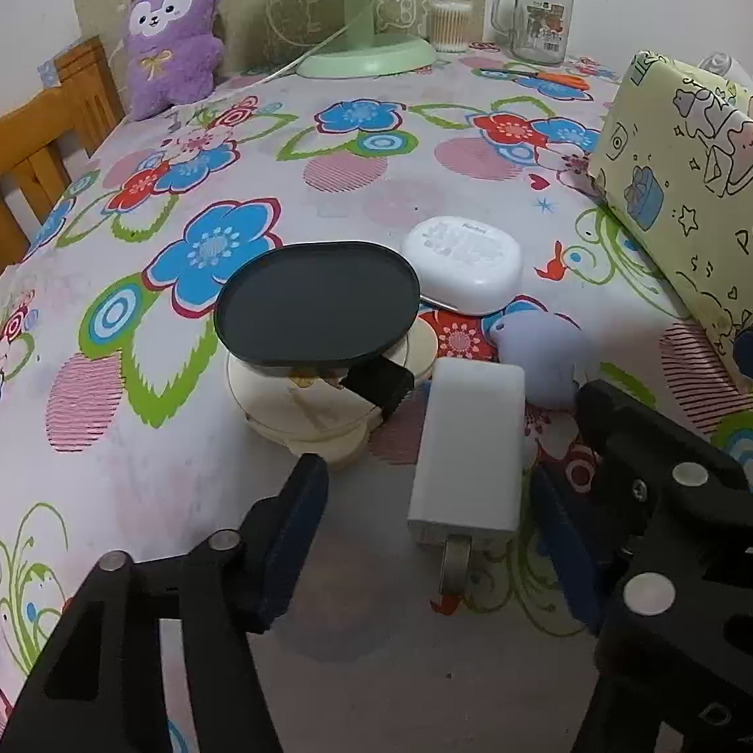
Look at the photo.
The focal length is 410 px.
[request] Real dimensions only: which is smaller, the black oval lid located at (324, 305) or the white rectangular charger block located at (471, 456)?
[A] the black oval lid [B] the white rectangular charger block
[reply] B
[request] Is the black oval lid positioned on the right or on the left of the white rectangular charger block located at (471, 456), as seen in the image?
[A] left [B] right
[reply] A
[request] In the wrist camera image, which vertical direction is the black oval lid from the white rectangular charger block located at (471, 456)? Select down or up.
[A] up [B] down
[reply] A
